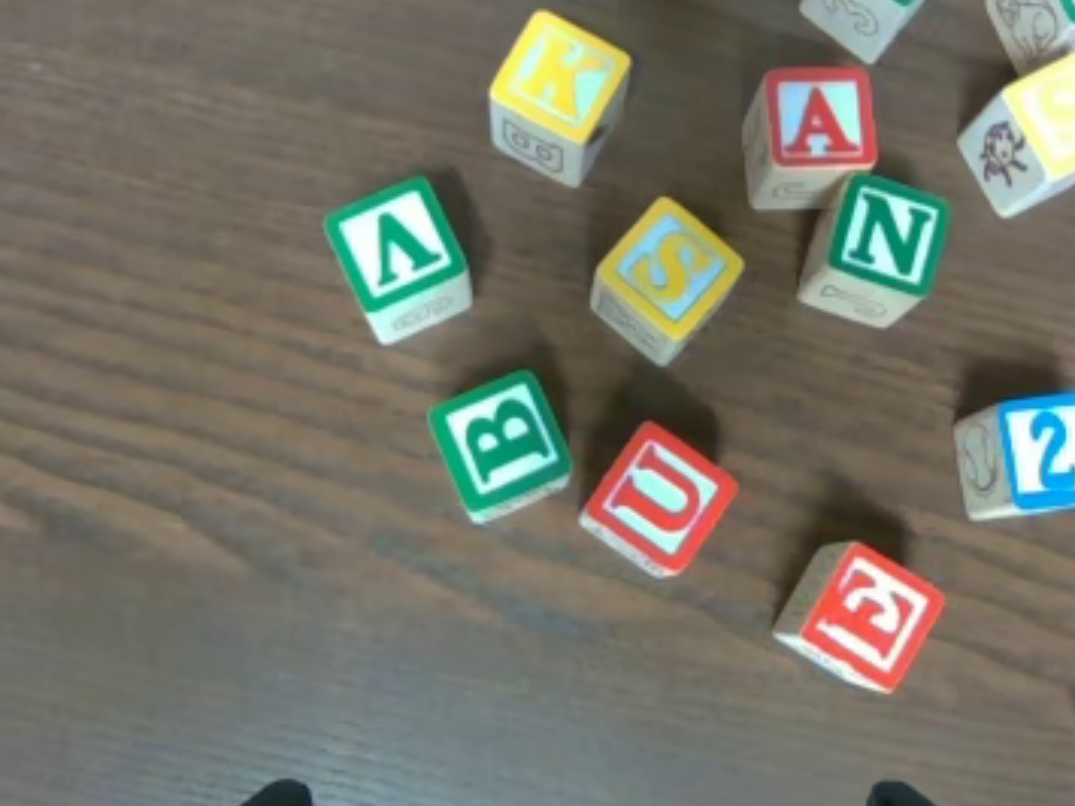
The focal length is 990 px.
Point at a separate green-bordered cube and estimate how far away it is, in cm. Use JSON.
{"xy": [392, 231], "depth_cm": 26.1}
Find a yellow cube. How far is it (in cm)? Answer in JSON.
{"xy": [667, 277], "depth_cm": 26.4}
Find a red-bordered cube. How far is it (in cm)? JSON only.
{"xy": [667, 492], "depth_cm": 25.7}
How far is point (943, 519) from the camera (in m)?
0.291
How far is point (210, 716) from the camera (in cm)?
27.4
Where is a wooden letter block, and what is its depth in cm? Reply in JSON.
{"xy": [558, 95], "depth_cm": 26.8}
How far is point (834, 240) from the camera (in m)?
0.267
